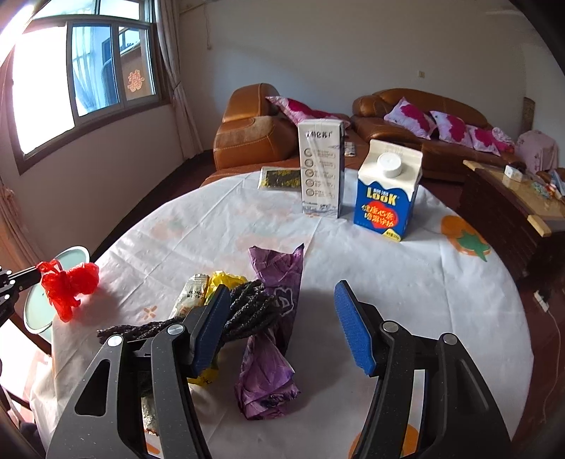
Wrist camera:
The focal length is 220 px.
Q1. Along the viewing direction, how far away is point (315, 107)?
(A) 225cm
(B) 876cm
(C) 444cm
(D) 114cm
A1. A

Q2. Along the viewing direction, how far away is point (200, 225)?
(A) 59cm
(B) 31cm
(C) 16cm
A2. B

Q3. Along the viewing direction, how far away is point (207, 258)?
(A) 26cm
(B) 147cm
(C) 46cm
(D) 82cm
A3. A

Q4. Along the viewing direction, how far away is point (357, 315)?
(A) 5cm
(B) 8cm
A4. B

Q5. Along the viewing direction, how far away is point (457, 189)?
(A) 30cm
(B) 88cm
(C) 152cm
(D) 51cm
A5. C

Q6. Along the viewing direction, how far away is point (280, 150)?
(A) 54cm
(B) 253cm
(C) 545cm
(D) 117cm
A6. D

Q7. Point (315, 107) to point (186, 304), how far?
(A) 134cm
(B) 1009cm
(C) 515cm
(D) 263cm
A7. D

Q8. Along the viewing direction, how far away is point (186, 304)?
(A) 5cm
(B) 3cm
(C) 9cm
(D) 17cm
A8. D

